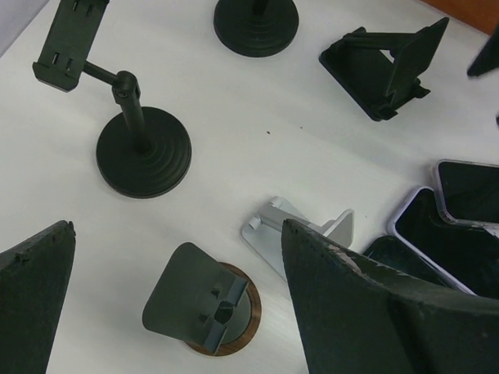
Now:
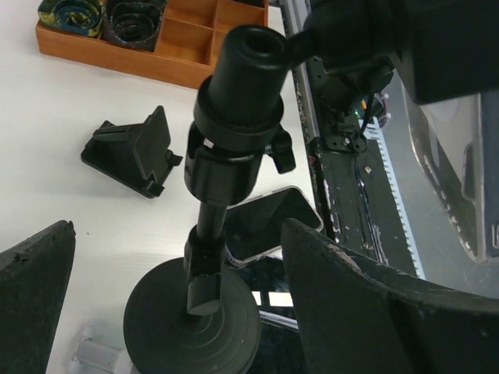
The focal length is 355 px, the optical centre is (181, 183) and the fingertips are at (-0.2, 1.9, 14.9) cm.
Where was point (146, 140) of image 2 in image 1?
[411, 52]
